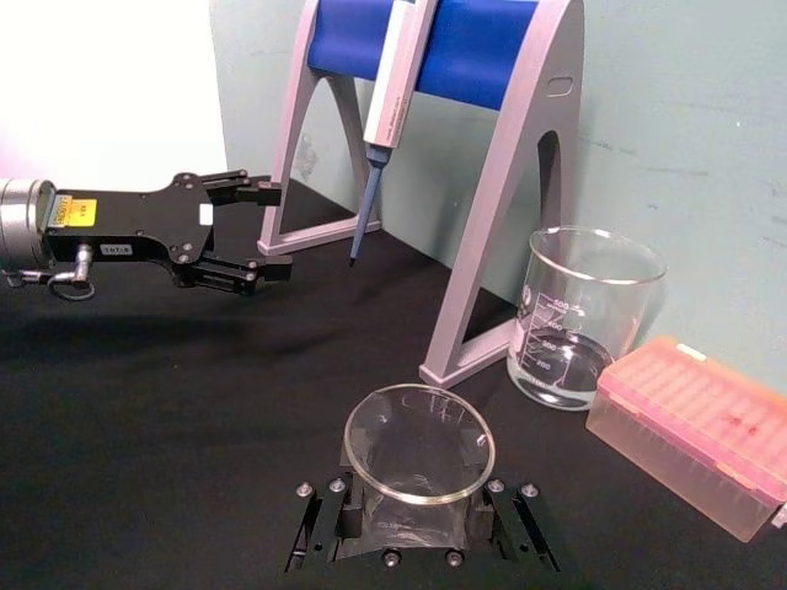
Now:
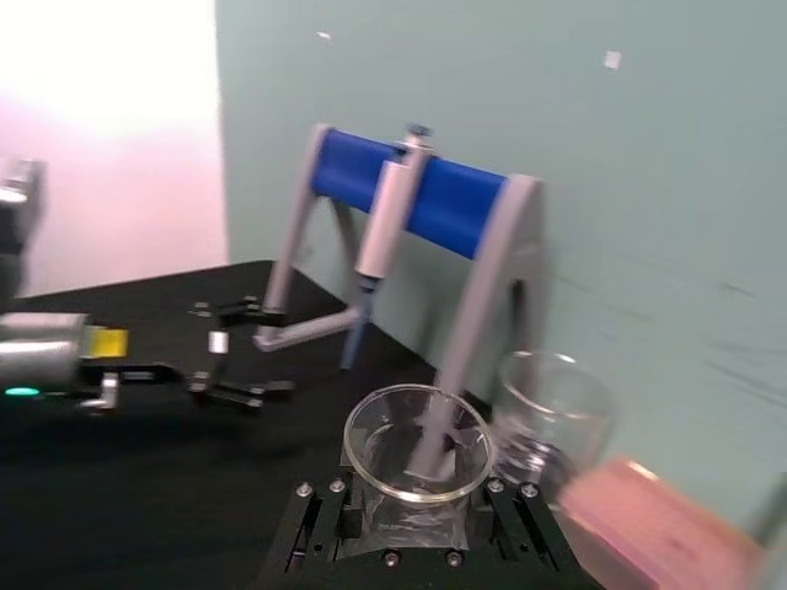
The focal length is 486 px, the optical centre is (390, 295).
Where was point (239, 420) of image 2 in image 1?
[240, 318]
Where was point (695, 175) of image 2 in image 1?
out of view
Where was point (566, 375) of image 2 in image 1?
[603, 251]
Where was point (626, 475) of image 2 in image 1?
[673, 356]
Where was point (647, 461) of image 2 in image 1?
[697, 343]
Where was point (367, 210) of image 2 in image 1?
[373, 77]
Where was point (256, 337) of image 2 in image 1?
[258, 242]
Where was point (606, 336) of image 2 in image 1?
[651, 204]
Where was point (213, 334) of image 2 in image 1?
[198, 207]
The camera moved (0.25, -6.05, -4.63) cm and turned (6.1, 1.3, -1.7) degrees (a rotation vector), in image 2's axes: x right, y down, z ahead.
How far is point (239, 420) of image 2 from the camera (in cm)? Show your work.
In image 1: (240, 318)
Lens distortion: small
With the camera's turn undone = (240, 318) rotated by (-6.1, -1.3, 1.7) degrees = (225, 366)
Disparity in y = 366 − 420 = -54 px
Pixels from centre = 366 − 295 = 71 px
Depth = (focal length × move down − pixels from centre × move ahead) ÷ disparity = (486 × (-6.05) − 71 × (-4.63)) ÷ (-54) = (-2940.3 − (-328.73)) ÷ (-54) = -2611.57 ÷ (-54) = 48.4 cm
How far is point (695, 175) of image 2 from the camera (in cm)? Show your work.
In image 1: out of view, so can't triangulate
Depth ≈ 34.6 cm
